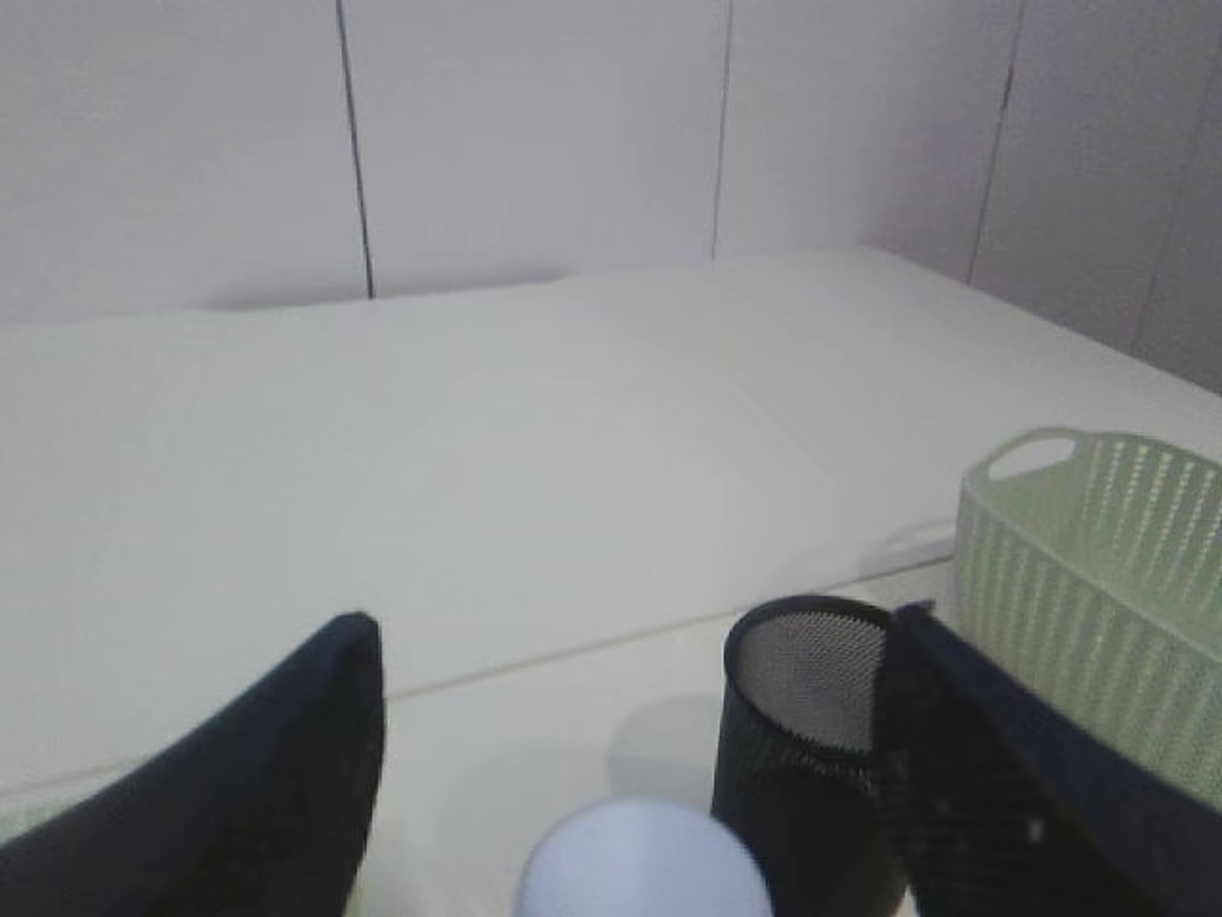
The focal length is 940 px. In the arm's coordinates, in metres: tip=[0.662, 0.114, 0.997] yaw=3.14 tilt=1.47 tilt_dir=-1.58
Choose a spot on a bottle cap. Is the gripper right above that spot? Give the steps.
Bottle cap: at (638, 879)
Spot straight below the gripper: (610, 888)
Gap right in the image ≈ 0.004 m
Gap up in the image ≈ 0.002 m
Image right, in the arm's axes = (cos(yaw), sin(yaw)) = (cos(3.14), sin(3.14)) = (-1.000, 0.002)
Image up, in the arm's axes = (-sin(yaw), cos(yaw)) = (-0.002, -1.000)
Move = gap right · image right + gap up · image up = 0.004 · (-1.000, 0.002) + 0.002 · (-0.002, -1.000) = (-0.004, -0.002) m
New position = tip + move = (0.662, 0.114) + (-0.004, -0.002) = (0.658, 0.112) m
Length of the move = √((-0.004)² + (-0.002)²) = 0.004 m
Lined up (within 0.02 m)? 0.004 < 0.02, so yes
